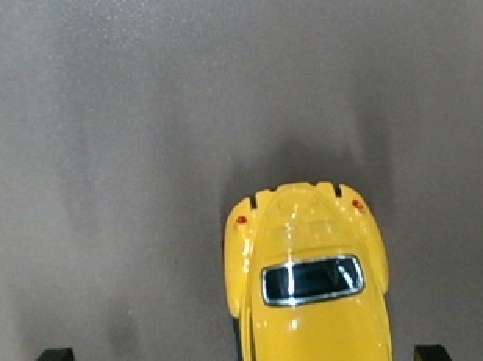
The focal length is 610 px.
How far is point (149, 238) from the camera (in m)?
0.183
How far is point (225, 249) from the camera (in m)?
0.174
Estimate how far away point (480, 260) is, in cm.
19.4
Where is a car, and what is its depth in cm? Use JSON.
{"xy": [305, 257], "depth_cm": 16.4}
